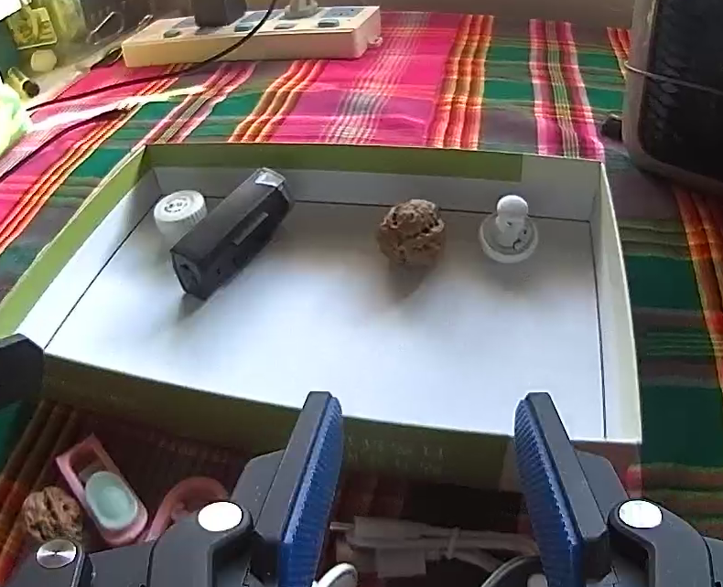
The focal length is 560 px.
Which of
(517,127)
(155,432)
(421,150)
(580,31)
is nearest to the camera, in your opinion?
(155,432)

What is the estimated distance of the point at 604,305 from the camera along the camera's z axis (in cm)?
20.6

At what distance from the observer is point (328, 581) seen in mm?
125

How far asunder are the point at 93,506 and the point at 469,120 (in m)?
0.30

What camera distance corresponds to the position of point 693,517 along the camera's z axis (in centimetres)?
14.7

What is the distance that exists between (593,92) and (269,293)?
0.910 ft

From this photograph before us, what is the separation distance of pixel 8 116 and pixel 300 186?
0.30 meters

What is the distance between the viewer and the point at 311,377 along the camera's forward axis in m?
0.21

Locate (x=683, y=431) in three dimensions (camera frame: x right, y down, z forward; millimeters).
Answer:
(111, 50, 170)

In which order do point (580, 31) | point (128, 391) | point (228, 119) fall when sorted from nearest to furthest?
point (128, 391), point (228, 119), point (580, 31)

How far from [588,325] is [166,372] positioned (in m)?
0.17

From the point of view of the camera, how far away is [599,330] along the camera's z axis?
205mm

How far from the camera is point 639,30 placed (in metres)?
0.24

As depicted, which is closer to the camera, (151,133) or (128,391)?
(128,391)

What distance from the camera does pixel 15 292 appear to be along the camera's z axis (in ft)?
0.68

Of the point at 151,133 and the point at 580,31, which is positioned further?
the point at 580,31

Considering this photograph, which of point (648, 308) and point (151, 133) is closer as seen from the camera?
point (648, 308)

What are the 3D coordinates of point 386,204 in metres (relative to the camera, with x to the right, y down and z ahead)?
(0.012, -0.044, 0.274)

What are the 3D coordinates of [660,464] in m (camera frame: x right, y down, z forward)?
(0.098, 0.059, 0.163)

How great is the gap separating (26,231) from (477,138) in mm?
285

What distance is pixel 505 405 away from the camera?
7.42 inches

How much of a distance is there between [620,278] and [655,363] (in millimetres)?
40

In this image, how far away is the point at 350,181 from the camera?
271 millimetres
